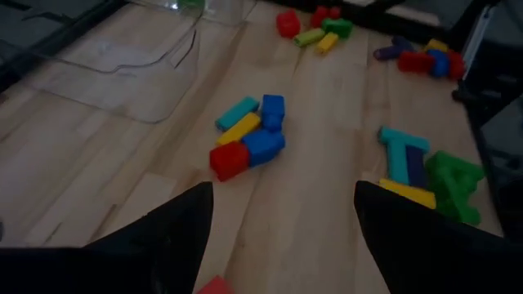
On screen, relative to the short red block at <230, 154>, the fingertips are lower.
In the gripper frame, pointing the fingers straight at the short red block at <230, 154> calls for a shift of 5 cm left and 6 cm down.
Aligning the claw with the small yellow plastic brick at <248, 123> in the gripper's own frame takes 3 cm left and 4 cm down.
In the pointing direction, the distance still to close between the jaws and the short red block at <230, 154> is 21 cm.
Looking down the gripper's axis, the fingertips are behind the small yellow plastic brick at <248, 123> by 28 cm.
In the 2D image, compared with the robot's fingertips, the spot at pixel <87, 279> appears lower.
